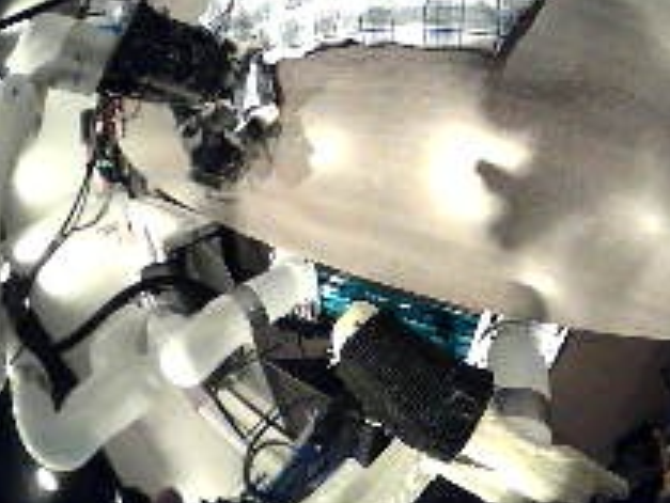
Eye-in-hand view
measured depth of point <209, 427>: 3740 mm
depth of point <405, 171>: 241 mm
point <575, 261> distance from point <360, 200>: 248 mm
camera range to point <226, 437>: 3794 mm
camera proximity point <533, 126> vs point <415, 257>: point <533, 126>
